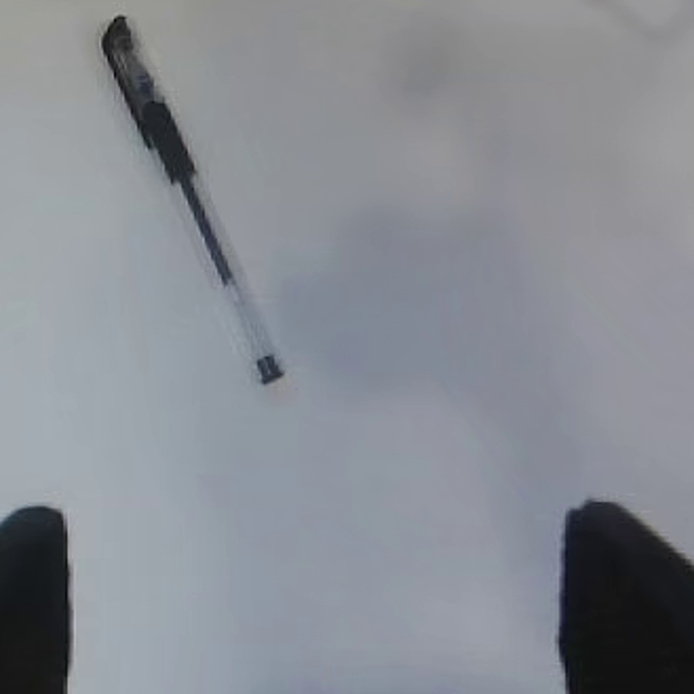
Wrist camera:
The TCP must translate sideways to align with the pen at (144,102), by 6.2 centimetres left.
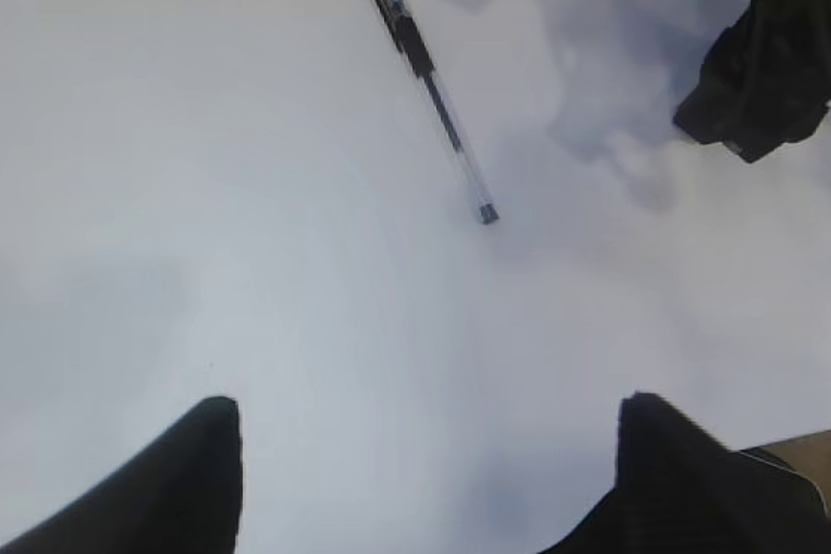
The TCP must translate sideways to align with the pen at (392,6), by 1.7 centimetres left.
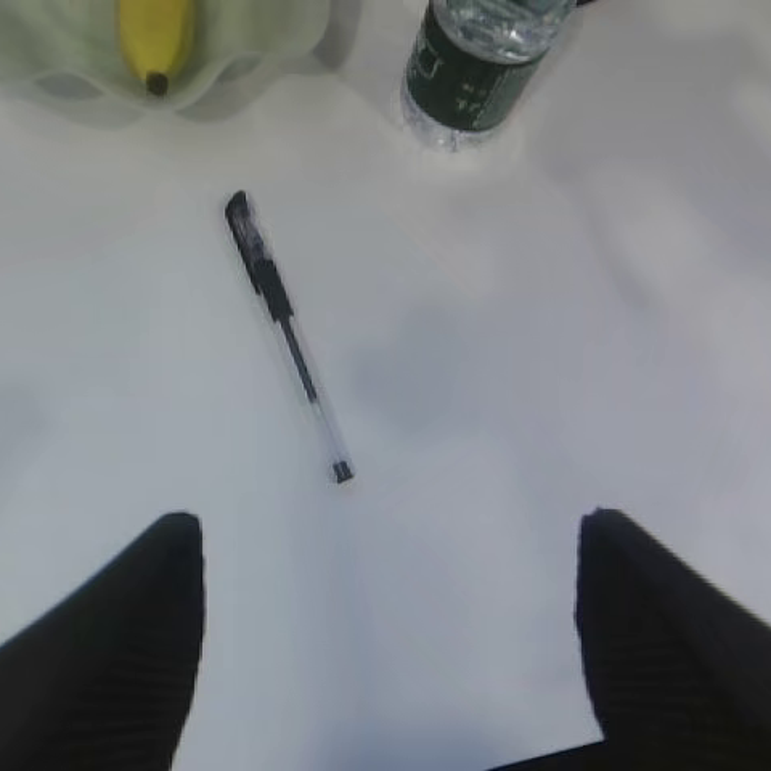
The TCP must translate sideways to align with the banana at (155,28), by 10.5 centimetres left.
